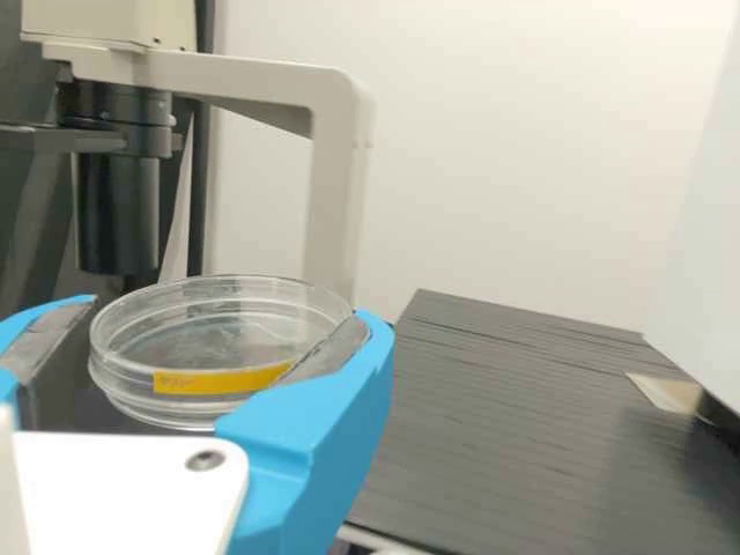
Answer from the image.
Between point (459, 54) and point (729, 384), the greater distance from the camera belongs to point (459, 54).
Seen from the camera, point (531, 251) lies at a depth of 88.9cm.
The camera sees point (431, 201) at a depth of 91.0cm.
